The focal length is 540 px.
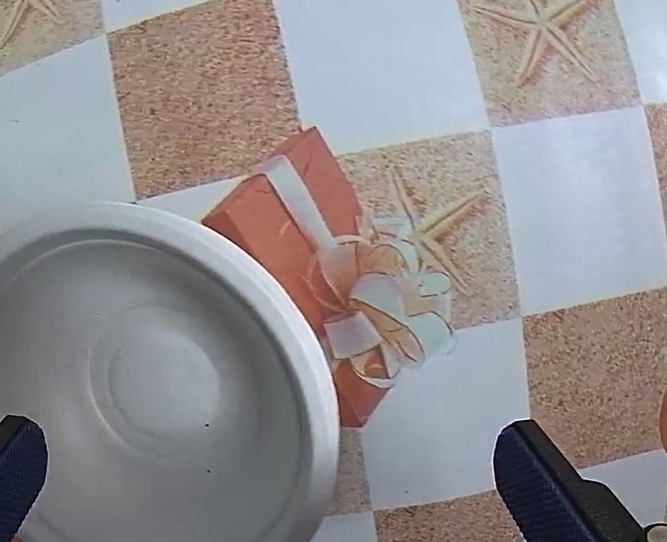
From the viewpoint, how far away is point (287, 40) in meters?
0.181

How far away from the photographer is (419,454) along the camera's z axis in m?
0.197

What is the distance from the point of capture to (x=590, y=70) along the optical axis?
17.5 cm

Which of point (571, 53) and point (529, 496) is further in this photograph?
point (571, 53)

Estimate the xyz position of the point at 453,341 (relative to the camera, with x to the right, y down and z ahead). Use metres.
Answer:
(0.043, 0.025, 0.192)

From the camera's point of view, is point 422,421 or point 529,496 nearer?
point 529,496

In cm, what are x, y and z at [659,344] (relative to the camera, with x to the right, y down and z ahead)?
(13.0, 2.9, 18.6)

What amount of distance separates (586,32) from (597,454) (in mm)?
161

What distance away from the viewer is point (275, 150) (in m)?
0.187

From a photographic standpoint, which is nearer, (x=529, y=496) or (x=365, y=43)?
(x=529, y=496)

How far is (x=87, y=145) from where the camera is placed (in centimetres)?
18.6

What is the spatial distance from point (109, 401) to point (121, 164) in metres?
0.092

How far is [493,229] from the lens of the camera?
0.612 feet

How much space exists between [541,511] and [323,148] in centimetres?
13.7

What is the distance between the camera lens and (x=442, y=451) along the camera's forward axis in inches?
7.72

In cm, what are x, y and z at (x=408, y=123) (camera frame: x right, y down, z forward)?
(2.7, -5.1, 18.3)

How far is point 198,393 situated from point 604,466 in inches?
6.46

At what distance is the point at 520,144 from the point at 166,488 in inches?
7.33

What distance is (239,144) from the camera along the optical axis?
18.7cm

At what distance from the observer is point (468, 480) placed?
197 mm

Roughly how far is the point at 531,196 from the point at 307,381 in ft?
0.333
